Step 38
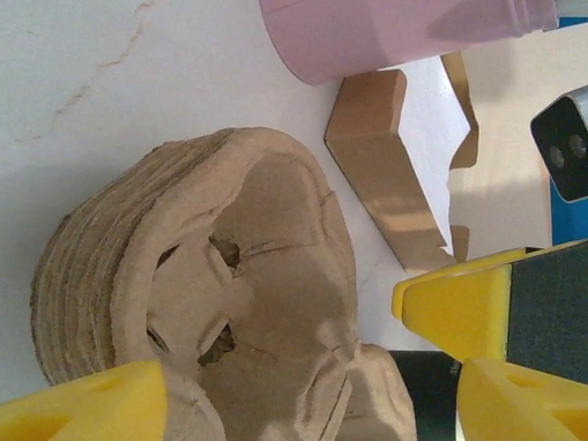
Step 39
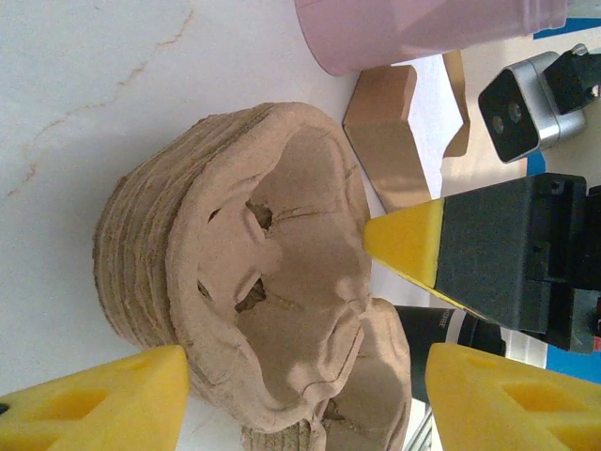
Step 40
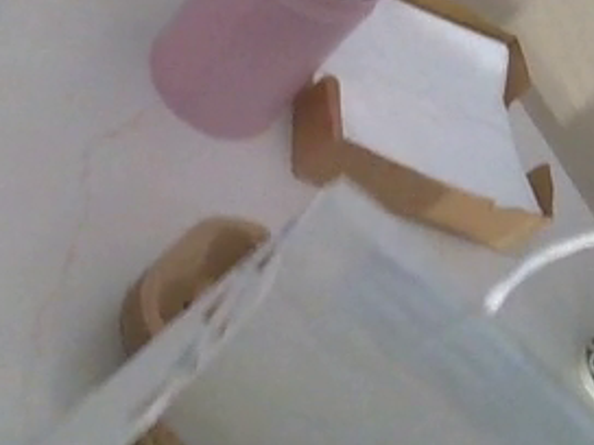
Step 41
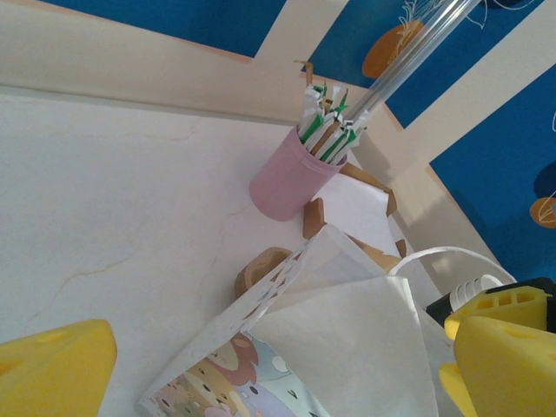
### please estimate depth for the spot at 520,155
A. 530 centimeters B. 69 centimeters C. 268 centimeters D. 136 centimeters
B.

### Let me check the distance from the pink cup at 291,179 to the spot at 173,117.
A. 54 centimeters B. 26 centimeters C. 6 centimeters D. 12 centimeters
B.

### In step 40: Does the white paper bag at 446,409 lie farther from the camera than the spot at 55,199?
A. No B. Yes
A.

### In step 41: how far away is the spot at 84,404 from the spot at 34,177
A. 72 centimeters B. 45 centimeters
B.

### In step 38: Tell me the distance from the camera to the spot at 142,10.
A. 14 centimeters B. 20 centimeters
B.

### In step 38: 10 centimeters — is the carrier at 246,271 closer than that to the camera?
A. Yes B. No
B.

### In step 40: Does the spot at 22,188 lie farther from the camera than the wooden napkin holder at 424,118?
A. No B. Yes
A.

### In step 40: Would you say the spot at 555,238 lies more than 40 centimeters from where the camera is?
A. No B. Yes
B.

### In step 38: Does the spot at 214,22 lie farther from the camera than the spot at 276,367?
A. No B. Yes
B.

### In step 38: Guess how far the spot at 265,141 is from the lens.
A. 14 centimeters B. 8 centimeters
A.

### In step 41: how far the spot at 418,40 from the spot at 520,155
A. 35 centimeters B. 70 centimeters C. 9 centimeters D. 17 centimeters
A.

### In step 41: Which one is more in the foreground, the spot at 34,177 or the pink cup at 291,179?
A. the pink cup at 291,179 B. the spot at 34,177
B.

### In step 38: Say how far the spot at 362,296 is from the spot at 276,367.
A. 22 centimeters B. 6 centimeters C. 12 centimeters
A.

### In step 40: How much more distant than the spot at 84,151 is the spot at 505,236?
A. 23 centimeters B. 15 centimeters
B.

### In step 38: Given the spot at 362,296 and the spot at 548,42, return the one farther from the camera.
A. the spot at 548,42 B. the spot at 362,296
A.

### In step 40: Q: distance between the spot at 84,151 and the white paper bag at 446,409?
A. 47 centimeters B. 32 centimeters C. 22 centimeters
B.

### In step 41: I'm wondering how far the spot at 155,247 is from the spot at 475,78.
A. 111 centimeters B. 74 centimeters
B.

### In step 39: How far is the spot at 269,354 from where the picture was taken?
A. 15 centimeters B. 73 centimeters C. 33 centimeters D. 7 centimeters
A.

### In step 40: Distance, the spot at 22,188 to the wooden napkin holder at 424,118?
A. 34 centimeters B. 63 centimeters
A.

